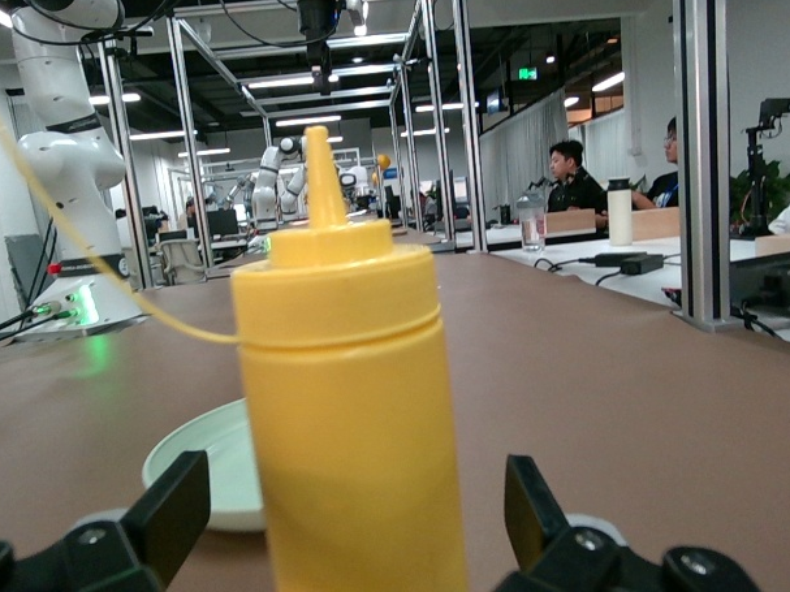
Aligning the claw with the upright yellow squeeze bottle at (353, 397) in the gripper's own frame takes 0.0 centimetres left and 3.4 centimetres up.
